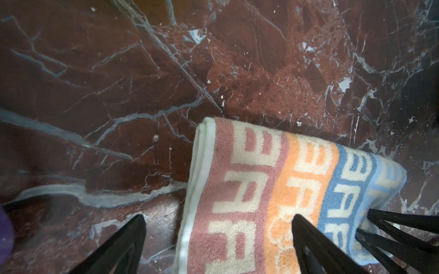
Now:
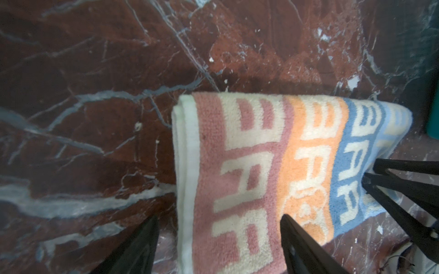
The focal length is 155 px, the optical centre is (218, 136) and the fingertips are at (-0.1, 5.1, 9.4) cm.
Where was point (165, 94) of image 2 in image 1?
[175, 112]
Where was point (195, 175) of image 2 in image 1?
[205, 176]
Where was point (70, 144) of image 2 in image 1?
[110, 154]
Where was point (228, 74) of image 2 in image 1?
[223, 91]
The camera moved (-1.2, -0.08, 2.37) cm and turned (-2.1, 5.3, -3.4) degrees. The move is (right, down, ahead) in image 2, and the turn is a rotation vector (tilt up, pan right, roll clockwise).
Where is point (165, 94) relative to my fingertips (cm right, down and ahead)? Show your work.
Match in image 1: (175, 112)
Lens distortion: small
With the camera's turn undone = (175, 112) rotated by (2.1, -5.3, 3.4) degrees = (161, 102)
Disparity in y = 102 - 94 = 8 px, too small to triangulate
Estimated depth ≈ 9.0 cm
Right of the camera = (x - centre x) × depth / focal length = (165 - 218) × 9.0 / 155 = -3.1 cm
Down from the camera = (y - centre y) × depth / focal length = (94 - 136) × 9.0 / 155 = -2.4 cm
Offset = (right, down, depth) - fingertips = (-3.1, -2.4, 9.0) - (-0.1, 5.1, 9.4) = (-3.0, -7.5, -0.4) cm
Would the fingertips close on that exact spot? no
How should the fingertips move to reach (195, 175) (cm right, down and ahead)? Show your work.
Match in image 1: (205, 176)
Lens distortion: small, but non-square pixels can throw off triangulation
Estimated depth ≈ 7.9 cm
Right of the camera = (x - centre x) × depth / focal length = (195 - 218) × 7.9 / 155 = -1.2 cm
Down from the camera = (y - centre y) × depth / focal length = (175 - 136) × 7.9 / 155 = 2.0 cm
Offset = (right, down, depth) - fingertips = (-1.2, 2.0, 7.9) - (-0.1, 5.1, 9.4) = (-1.1, -3.1, -1.5) cm
Would the fingertips close on that exact spot? no
